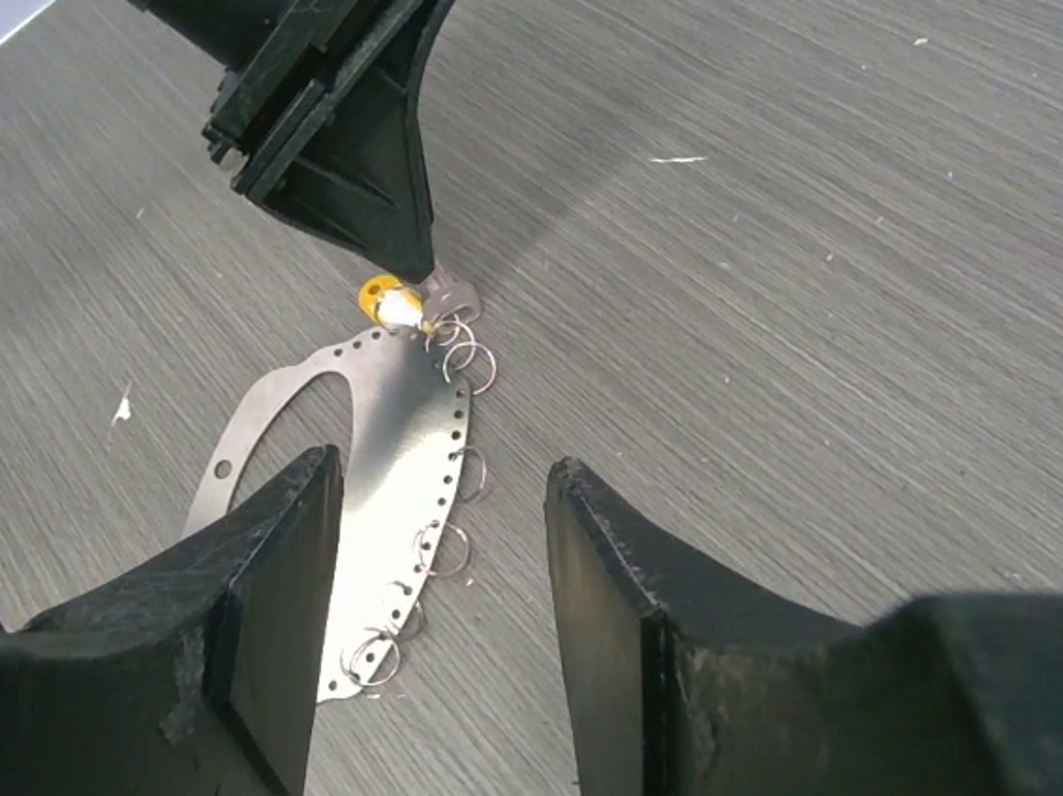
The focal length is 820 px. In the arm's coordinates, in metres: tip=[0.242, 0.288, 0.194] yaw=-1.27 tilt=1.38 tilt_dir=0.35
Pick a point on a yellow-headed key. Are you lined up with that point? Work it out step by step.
Yellow-headed key: pixel (389, 303)
Going straight down, the gripper lands at: (563, 648)
Offset right in the picture ≈ -0.070 m
Offset up in the picture ≈ 0.157 m
Picture right, in the arm's axes = (cos(yaw), sin(yaw)) = (cos(-1.27), sin(-1.27)) = (0.296, -0.955)
Picture up, in the arm's axes = (-sin(yaw), cos(yaw)) = (0.955, 0.296)
Move = offset right × picture right + offset up × picture up = -0.070 × (0.296, -0.955) + 0.157 × (0.955, 0.296) = (0.129, 0.113) m
New position = tip + move = (0.242, 0.288) + (0.129, 0.113) = (0.371, 0.401) m
Distance to move = √(0.129² + 0.113²) = 0.171 m
Lined up (within 0.02 m)? 0.171 ≥ 0.02, so no
